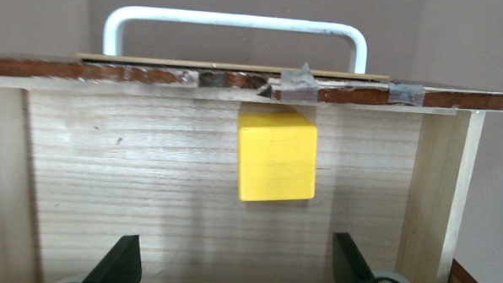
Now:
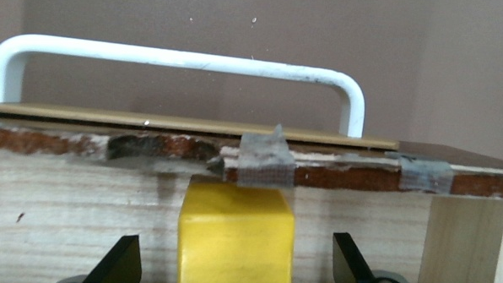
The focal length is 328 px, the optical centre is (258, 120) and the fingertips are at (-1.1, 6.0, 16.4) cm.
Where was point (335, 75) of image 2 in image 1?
[345, 28]
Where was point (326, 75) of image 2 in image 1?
[338, 28]
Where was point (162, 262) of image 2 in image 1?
[219, 172]
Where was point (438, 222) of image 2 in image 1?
[425, 140]
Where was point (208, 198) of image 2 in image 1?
[255, 119]
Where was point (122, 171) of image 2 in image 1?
[189, 106]
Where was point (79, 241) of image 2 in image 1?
[160, 157]
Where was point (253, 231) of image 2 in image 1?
[289, 137]
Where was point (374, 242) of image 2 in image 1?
[376, 157]
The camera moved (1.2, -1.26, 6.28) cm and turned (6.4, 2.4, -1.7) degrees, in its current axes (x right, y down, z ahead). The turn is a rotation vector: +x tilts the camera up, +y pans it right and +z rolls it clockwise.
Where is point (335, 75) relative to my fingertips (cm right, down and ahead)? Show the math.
Same point in image 1: (345, 28)
Lens distortion: small
Without the rotation = (345, 28) rotated by (-6.4, -2.4, 1.7) degrees = (331, 69)
Disparity in y = 69 - 75 = -6 px, too small to triangulate
Depth by eye ≈ 14.9 cm
Right of the camera = (x - centre x) · depth / focal length = (335 - 258) · 14.9 / 328 = 3.5 cm
Down from the camera = (y - centre y) · depth / focal length = (75 - 120) · 14.9 / 328 = -2.0 cm
Offset = (right, down, depth) - fingertips = (3.5, -2.0, 14.9) - (-1.1, 6.0, 16.4) = (4.6, -8.0, -1.5) cm
Would closing now pinch that exact spot? no
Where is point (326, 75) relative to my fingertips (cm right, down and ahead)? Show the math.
Same point in image 1: (338, 28)
Lens distortion: small
Without the rotation = (338, 28) rotated by (-6.4, -2.4, 1.7) degrees = (324, 69)
Disparity in y = 69 - 75 = -6 px, too small to triangulate
Depth by eye ≈ 14.9 cm
Right of the camera = (x - centre x) · depth / focal length = (326 - 258) · 14.9 / 328 = 3.1 cm
Down from the camera = (y - centre y) · depth / focal length = (75 - 120) · 14.9 / 328 = -2.0 cm
Offset = (right, down, depth) - fingertips = (3.1, -2.0, 14.9) - (-1.1, 6.0, 16.4) = (4.2, -8.0, -1.5) cm
Would closing now pinch that exact spot? no
